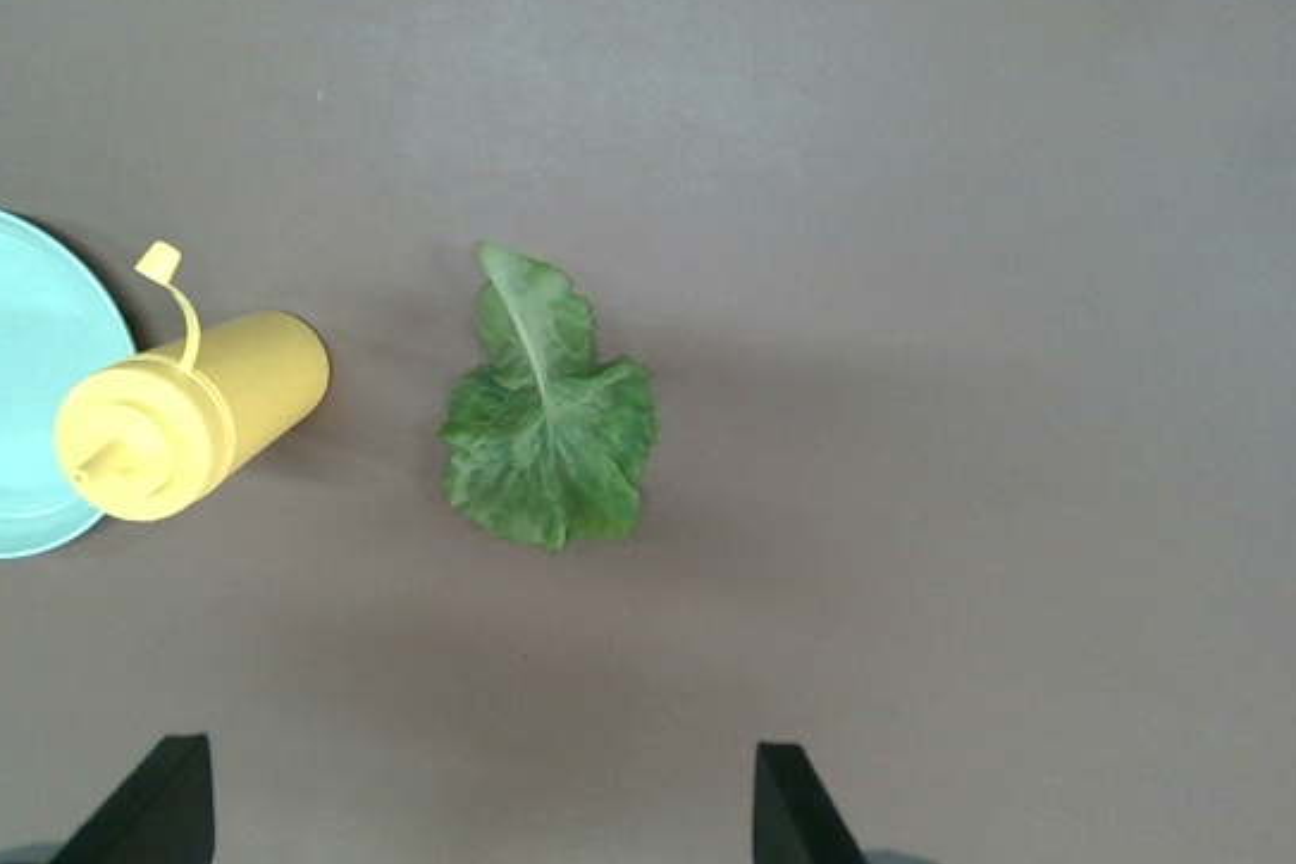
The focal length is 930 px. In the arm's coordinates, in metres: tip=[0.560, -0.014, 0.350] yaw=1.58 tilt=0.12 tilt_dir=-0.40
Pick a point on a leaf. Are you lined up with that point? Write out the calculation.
Leaf: at (550, 430)
Where the gripper would land: (556, 397)
Error right in the picture ≈ -0.003 m
Error up in the picture ≈ -0.019 m
Picture right, in the arm's axes = (cos(yaw), sin(yaw)) = (cos(1.58), sin(1.58)) = (-0.009, 1.000)
Picture up, in the arm's axes = (-sin(yaw), cos(yaw)) = (-1.000, -0.009)
Move = error right × picture right + error up × picture up = -0.003 × (-0.009, 1.000) + (-0.019) × (-1.000, -0.009) = (0.019, -0.003) m
Goal = tip + move = (0.560, -0.014) + (0.019, -0.003) = (0.579, -0.017) m
Length of the move = √(0.019² + (-0.003)²) = 0.019 m
Lined up (within 0.02 m)? 0.019 < 0.02, so yes
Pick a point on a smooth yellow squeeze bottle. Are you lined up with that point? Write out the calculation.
Smooth yellow squeeze bottle: at (168, 423)
Where the gripper would land: (556, 397)
Error right in the picture ≈ -0.142 m
Error up in the picture ≈ 0.019 m (measured in the arm's xy plane; from this camera angle, the point appears below the landing spot)
Picture right, in the arm's axes = (cos(yaw), sin(yaw)) = (cos(1.58), sin(1.58)) = (-0.009, 1.000)
Picture up, in the arm's axes = (-sin(yaw), cos(yaw)) = (-1.000, -0.009)
Move = error right × picture right + error up × picture up = -0.142 × (-0.009, 1.000) + 0.019 × (-1.000, -0.009) = (-0.018, -0.142) m
Goal = tip + move = (0.560, -0.014) + (-0.018, -0.142) = (0.542, -0.156) m
Length of the move = √((-0.018)² + (-0.142)²) = 0.143 m
Lined up (within 0.02 m)? 0.143 ≥ 0.02, so no
